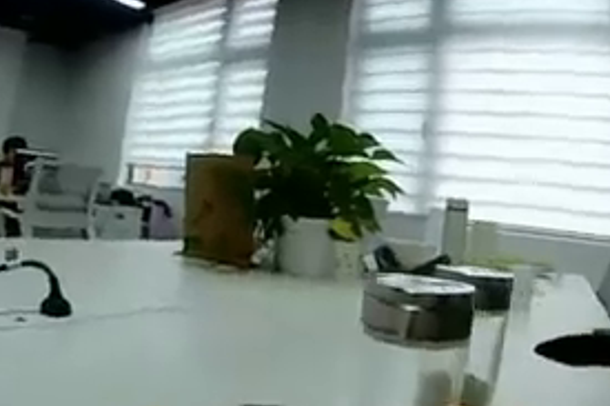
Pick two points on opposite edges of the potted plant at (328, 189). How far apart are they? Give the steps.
Real size ≈ 30.0 cm
Edge pixels: (255, 210), (387, 173)
Size in pixels = sqrt((387 - 255)^2 + (210 - 173)^2) = 137 px
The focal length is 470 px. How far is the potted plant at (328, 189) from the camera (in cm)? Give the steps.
Depth = focal length * real size / size in pixels = 470 * 30.0 / 137 = 102.9 cm
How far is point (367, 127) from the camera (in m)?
2.738
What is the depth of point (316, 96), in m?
2.907
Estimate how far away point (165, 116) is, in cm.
379.5
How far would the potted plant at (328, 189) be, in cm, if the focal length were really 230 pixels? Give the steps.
Depth = focal length * real size / size in pixels = 230 * 30.0 / 137 = 50.4 cm
